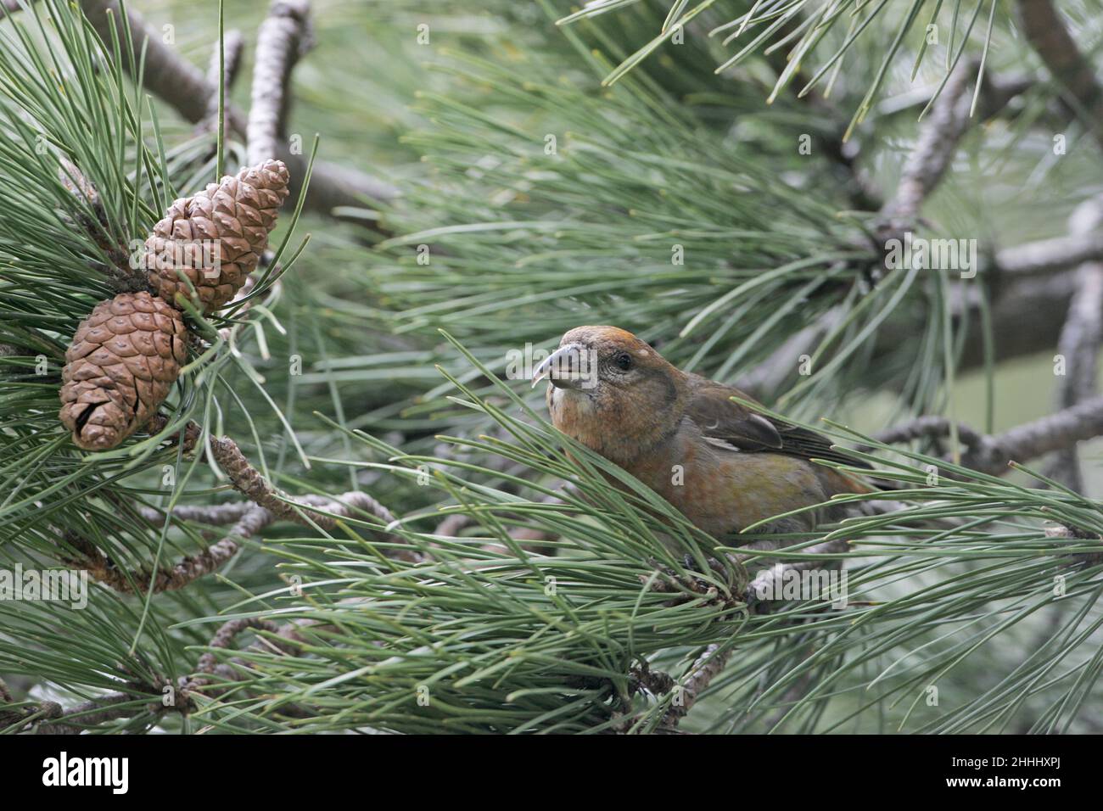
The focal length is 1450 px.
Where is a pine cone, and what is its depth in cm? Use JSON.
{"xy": [120, 367], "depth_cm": 48.7}
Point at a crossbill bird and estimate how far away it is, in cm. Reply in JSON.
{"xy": [688, 436], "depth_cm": 63.8}
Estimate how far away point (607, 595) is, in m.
0.527
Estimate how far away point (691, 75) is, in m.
0.804
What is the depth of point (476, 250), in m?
0.704
